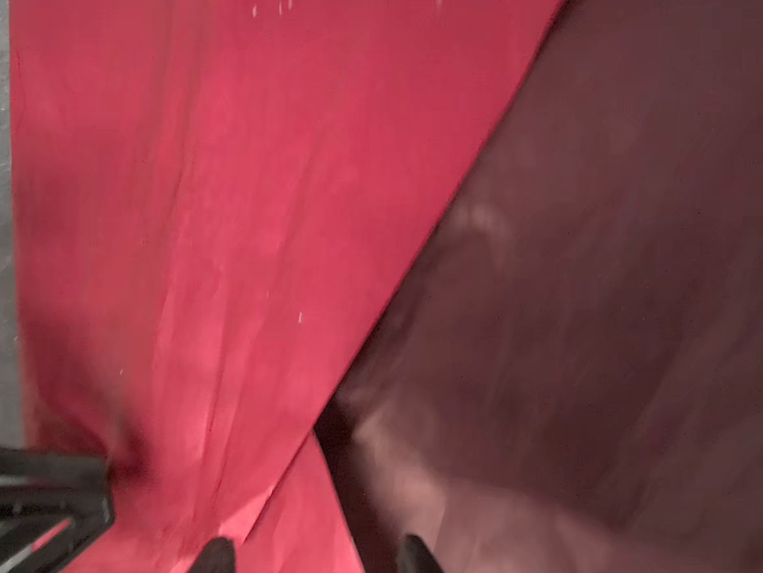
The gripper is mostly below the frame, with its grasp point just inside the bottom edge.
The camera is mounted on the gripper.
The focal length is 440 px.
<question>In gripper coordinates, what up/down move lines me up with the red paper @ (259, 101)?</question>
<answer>Go 81 millimeters up.</answer>
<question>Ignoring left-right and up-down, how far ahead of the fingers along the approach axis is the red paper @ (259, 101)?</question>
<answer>Estimated 143 millimeters.</answer>
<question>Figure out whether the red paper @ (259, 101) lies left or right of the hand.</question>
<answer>For the red paper @ (259, 101), it's left.</answer>
